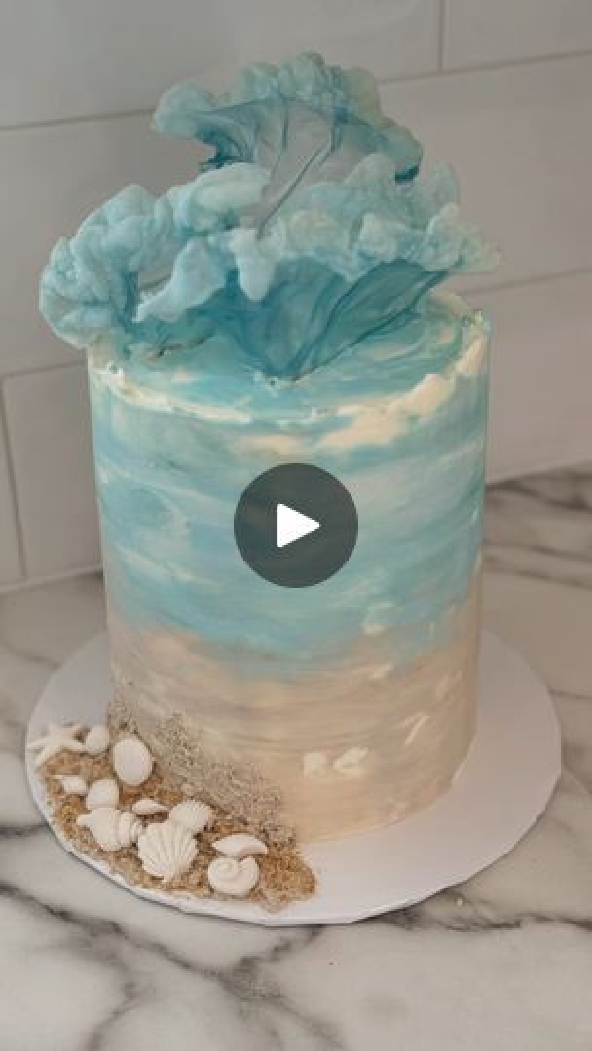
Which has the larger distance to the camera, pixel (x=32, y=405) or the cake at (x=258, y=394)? pixel (x=32, y=405)
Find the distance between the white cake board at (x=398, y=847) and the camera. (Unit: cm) 101.5 cm
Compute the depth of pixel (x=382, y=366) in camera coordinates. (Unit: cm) 96.0 cm
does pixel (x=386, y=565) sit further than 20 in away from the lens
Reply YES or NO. YES
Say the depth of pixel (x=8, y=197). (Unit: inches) 43.6 in
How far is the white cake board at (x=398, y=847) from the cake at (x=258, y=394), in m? 0.213 m
